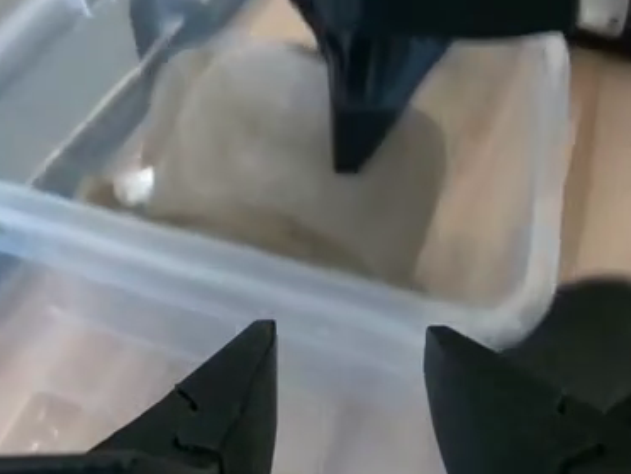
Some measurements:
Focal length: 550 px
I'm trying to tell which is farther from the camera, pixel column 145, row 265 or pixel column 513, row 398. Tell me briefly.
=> Pixel column 145, row 265, I'd say.
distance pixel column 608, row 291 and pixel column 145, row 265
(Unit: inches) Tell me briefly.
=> Straight line: 11 inches.
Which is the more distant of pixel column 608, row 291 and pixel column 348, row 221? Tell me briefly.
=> Pixel column 608, row 291, by depth.
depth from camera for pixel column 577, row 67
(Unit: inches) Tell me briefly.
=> I'd say 21 inches.
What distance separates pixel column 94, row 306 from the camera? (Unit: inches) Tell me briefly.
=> It's about 14 inches away.
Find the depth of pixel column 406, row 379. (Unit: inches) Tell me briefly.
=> Estimated at 14 inches.
